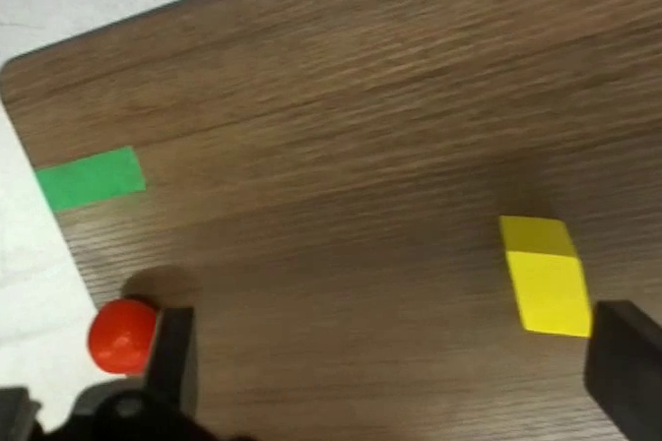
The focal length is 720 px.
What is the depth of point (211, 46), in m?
0.333
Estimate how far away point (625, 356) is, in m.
0.146
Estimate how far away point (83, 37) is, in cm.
34.5
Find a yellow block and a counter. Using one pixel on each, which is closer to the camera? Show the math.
Yellow block: pixel (544, 278), depth ≈ 30.3 cm
Counter: pixel (325, 115), depth ≈ 33.5 cm
Comparison: 30.3 < 33.5
Answer: yellow block
